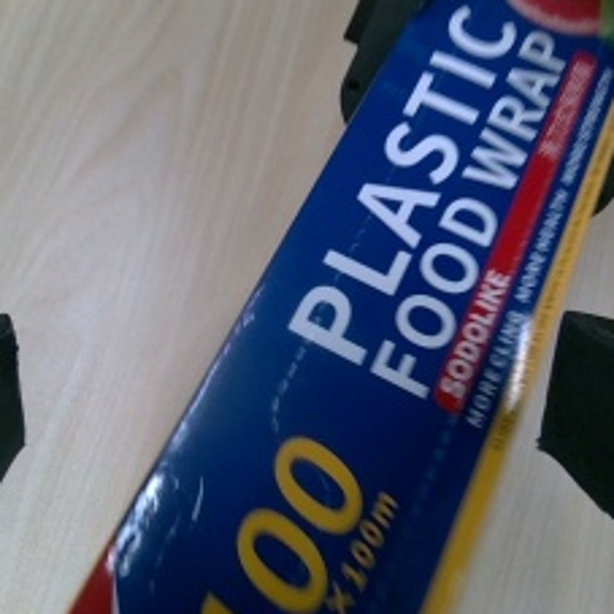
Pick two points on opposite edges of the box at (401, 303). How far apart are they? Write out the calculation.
Real size ≈ 4.5 cm
Edge pixels: (275, 258), (534, 352)
Size in the image = √((534 - 275)² + (352 - 258)²) = 276 px
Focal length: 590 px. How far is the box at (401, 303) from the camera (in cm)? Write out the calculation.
Distance from the camera = focal length · real size / size in the image = 590 · 4.5 / 276 = 9.6 cm
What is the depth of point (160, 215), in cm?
23.6
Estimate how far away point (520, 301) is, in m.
0.105
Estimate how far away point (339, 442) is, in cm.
9.5
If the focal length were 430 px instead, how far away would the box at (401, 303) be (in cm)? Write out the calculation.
Distance from the camera = focal length · real size / size in the image = 430 · 4.5 / 276 = 7.0 cm
